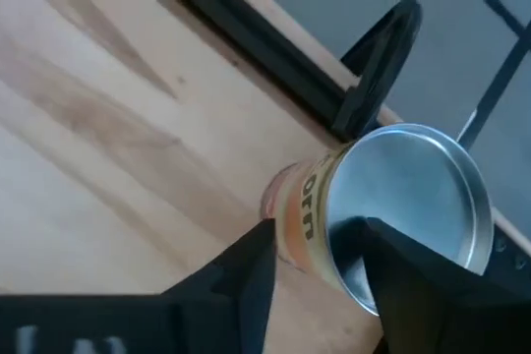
**If you want to line up with the can near column 398, row 177, is it a left or a right move?**
right

**how far ahead along the gripper direction is the can near column 398, row 177
(in cm) Number only.**
1.0

**In the wrist image, what vertical offset does the can near column 398, row 177 have from the end effector's pointing axis (cm)? Number only. Use signs: + is up.**
1.7

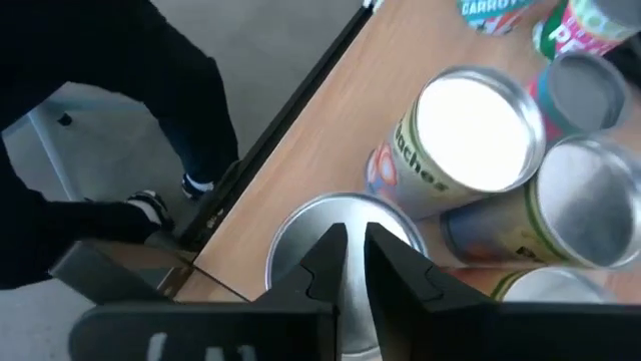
**If you want to line up with the silver-topped can near column 579, row 91, is it a left or a right move?**
right

**how far ahead along the gripper direction is the silver-topped can near column 579, row 91
(in cm) Number only.**
14.6

**In the wrist image, what vertical offset does the silver-topped can near column 579, row 91 have from the end effector's pointing axis (cm)? Number only. Count up as positive.**
3.6

